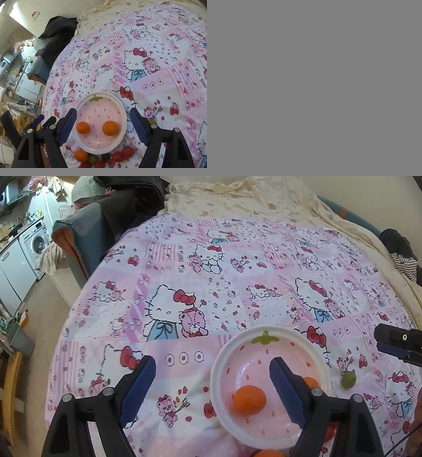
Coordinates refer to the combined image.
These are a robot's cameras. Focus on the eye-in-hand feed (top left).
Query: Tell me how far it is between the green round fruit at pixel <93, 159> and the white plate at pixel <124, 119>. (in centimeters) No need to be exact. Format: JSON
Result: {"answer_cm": 15}
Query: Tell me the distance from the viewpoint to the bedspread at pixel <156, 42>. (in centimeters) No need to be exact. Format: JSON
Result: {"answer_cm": 25}
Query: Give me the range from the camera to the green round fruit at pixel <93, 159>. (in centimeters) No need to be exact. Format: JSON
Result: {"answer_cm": 18}
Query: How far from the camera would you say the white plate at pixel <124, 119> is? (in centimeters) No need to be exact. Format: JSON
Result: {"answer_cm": 20}
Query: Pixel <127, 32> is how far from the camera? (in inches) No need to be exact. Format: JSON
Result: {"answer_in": 14}
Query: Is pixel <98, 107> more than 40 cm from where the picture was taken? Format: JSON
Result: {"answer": false}
